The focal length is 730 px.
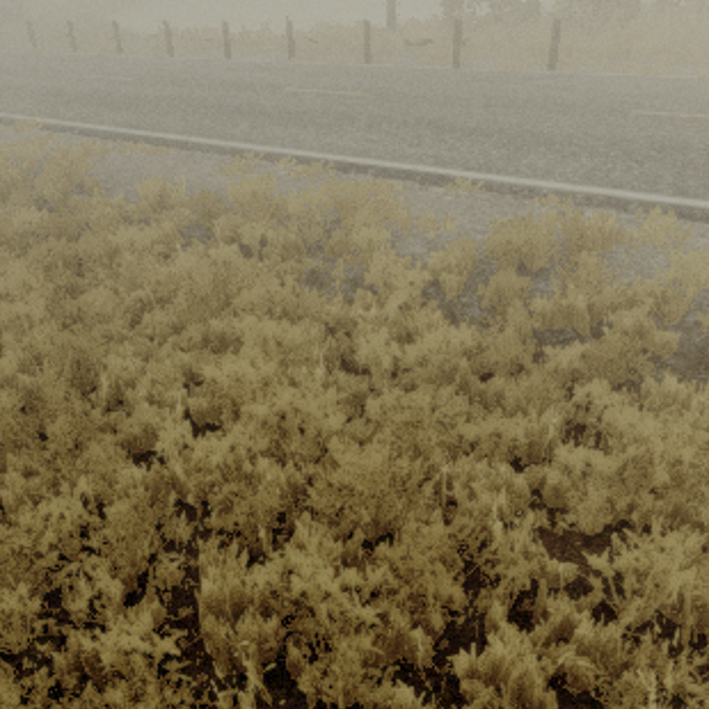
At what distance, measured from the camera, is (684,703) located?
3871mm

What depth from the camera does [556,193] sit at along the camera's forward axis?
33.6ft

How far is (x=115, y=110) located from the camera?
53.7ft

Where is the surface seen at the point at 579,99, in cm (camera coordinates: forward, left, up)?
(1409, -389, 442)

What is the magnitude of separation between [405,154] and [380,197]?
203 cm

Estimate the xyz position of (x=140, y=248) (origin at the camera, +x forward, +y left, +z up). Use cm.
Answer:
(901, 267, 129)

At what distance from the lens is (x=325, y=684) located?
12.0 feet

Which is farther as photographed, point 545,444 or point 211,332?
point 211,332

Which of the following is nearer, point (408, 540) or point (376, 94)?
point (408, 540)

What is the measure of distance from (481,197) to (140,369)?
5.90 meters

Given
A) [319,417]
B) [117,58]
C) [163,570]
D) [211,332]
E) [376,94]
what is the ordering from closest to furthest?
[163,570]
[319,417]
[211,332]
[376,94]
[117,58]

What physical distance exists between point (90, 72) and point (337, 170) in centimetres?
1264

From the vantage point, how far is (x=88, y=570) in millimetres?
4260

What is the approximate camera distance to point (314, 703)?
3.83 m

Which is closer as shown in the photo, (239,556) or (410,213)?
(239,556)

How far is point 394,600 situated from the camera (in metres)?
4.30

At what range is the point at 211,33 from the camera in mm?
25032

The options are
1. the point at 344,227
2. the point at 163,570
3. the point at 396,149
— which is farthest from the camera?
the point at 396,149

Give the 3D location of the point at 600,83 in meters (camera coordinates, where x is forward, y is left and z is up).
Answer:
(15.39, -4.62, 5.10)

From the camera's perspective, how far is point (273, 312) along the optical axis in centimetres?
734

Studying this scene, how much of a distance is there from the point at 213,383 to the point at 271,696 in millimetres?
2792

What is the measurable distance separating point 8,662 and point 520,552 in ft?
10.5
